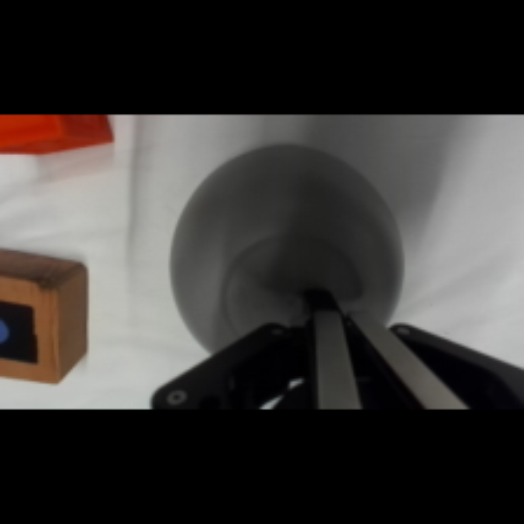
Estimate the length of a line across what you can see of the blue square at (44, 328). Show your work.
Physical size ≈ 9.6 cm
Opposite edges: (44, 256), (44, 382)
Size in pixels = 382 - 256 = 126 px
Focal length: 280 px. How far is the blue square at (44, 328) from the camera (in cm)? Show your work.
Distance from the camera = focal length * physical size / size in pixels = 280 * 9.6 / 126 = 21.3 cm
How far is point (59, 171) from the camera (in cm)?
19.9
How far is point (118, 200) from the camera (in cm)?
20.6
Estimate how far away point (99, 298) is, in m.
0.231
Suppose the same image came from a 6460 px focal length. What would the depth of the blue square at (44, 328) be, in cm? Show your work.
Distance from the camera = focal length * physical size / size in pixels = 6460 * 9.6 / 126 = 492.2 cm
